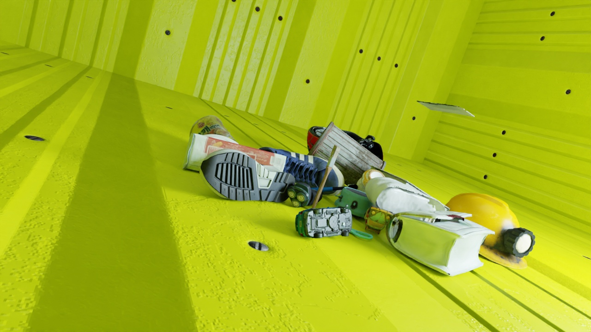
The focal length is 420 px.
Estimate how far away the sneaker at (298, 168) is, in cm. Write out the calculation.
Opposite edges: (260, 148), (341, 172)
True span across the line of sight ≈ 20.4 cm
Apparent span = √((341 − 260)² + (172 − 148)²) = 84 px
Distance from the camera = focal length × true span ÷ apparent span = 420 × 20.4 ÷ 84 = 102.0 cm
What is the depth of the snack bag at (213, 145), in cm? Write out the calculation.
Opposite edges: (187, 151), (286, 158)
True span across the line of sight ≈ 21.7 cm
Apparent span = √((286 − 187)² + (158 − 151)²) = 99 px
Distance from the camera = focal length × true span ÷ apparent span = 420 × 21.7 ÷ 99 = 92.1 cm
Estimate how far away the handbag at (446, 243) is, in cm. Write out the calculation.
Opposite edges: (385, 229), (482, 262)
True span across the line of sight ≈ 19.9 cm
Apparent span = √((482 − 385)² + (262 − 229)²) = 102 px
Distance from the camera = focal length × true span ÷ apparent span = 420 × 19.9 ÷ 102 = 81.9 cm
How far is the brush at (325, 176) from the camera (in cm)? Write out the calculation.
Opposite edges: (337, 146), (313, 208)
True span across the line of sight ≈ 13.8 cm
Apparent span = √((337 − 313)² + (208 − 146)²) = 66 px
Distance from the camera = focal length × true span ÷ apparent span = 420 × 13.8 ÷ 66 = 87.8 cm
